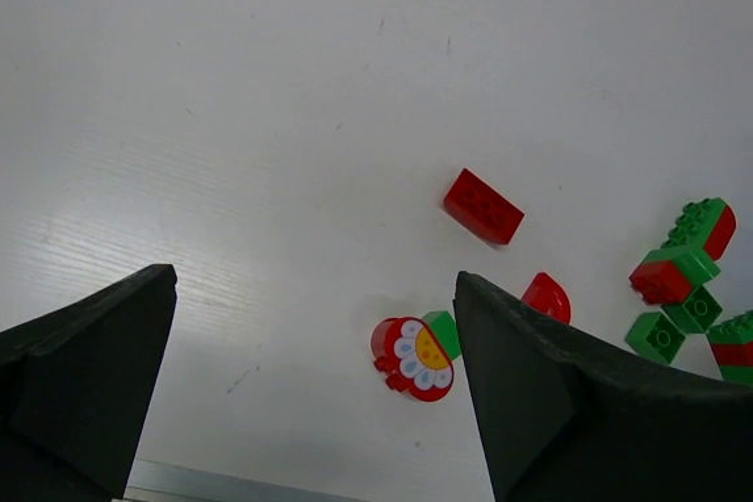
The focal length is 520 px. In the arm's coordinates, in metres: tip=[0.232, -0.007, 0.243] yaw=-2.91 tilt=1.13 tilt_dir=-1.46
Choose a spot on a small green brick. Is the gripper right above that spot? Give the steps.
Small green brick: pixel (655, 337)
Where the gripper would land: (244, 320)
Error right in the image ≈ 0.335 m
Error up in the image ≈ -0.010 m
Image right, in the arm's axes = (cos(yaw), sin(yaw)) = (cos(-2.91), sin(-2.91)) = (-0.973, -0.230)
Image up, in the arm's axes = (-sin(yaw), cos(yaw)) = (0.230, -0.973)
Move = error right × image right + error up × image up = 0.335 × (-0.973, -0.230) + (-0.010) × (0.230, -0.973) = (-0.328, -0.067) m
Target = tip + move = (0.232, -0.007) + (-0.328, -0.067) = (-0.096, -0.074) m
Distance to move = √((-0.328)² + (-0.067)²) = 0.335 m
Lined up (within 0.02 m)? 0.335 ≥ 0.02, so no
